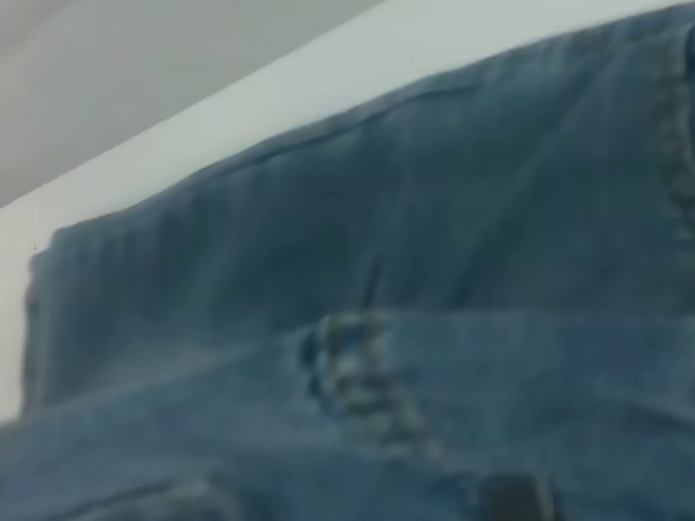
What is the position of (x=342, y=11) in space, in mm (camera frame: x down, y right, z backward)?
(-108, -2, -528)

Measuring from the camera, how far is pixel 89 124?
66.1cm

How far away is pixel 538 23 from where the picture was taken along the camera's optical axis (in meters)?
0.38

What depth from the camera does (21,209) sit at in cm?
63.9

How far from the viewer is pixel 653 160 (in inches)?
11.23

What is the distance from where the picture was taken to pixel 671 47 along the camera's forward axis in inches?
11.01

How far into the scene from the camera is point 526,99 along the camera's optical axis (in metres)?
0.33

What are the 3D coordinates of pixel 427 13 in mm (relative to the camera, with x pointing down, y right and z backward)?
(-89, 28, -437)

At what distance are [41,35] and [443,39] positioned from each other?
0.753 ft

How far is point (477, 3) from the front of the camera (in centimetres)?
41.3

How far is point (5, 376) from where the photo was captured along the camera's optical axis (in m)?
0.61

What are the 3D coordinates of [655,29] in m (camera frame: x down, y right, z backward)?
(-0.055, 0.073, -0.288)

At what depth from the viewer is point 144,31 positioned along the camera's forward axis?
22.06 inches
